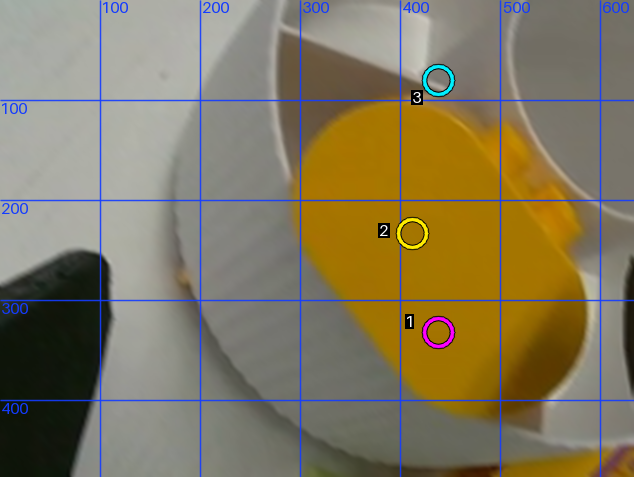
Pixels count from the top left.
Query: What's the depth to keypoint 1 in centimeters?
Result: 17.4 cm
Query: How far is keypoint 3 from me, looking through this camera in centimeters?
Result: 20.8 cm
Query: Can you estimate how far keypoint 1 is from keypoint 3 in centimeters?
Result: 6.3 cm
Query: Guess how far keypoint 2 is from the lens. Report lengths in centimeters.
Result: 17.1 cm
